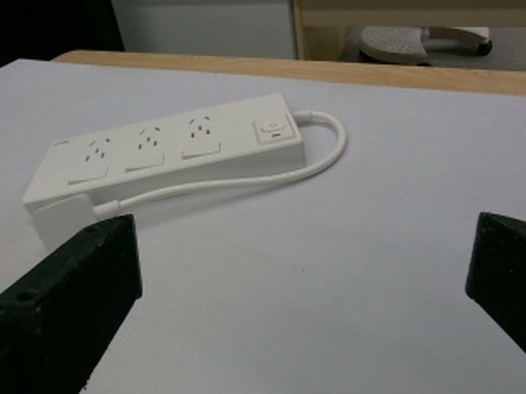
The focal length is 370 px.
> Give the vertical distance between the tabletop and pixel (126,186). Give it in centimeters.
2.0 cm
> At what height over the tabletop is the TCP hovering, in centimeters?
9.2 cm
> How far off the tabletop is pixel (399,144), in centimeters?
0.0 cm
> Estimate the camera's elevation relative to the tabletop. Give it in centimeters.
17.4 cm
